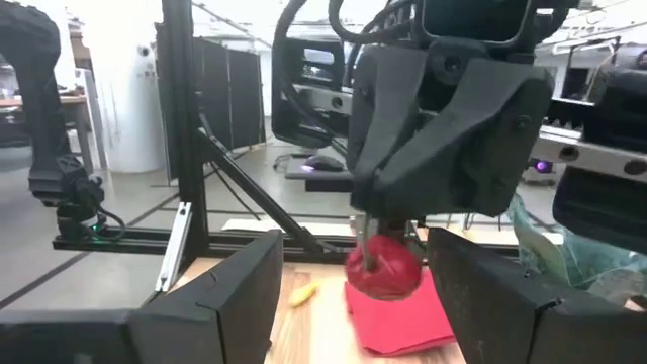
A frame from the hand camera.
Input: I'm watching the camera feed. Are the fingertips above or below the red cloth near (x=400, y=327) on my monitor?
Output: above
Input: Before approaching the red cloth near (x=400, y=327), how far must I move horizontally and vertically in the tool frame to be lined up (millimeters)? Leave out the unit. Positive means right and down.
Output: [88, 266]
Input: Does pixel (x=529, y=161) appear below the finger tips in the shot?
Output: no
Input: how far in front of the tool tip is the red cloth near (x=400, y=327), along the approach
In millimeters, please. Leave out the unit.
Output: 235
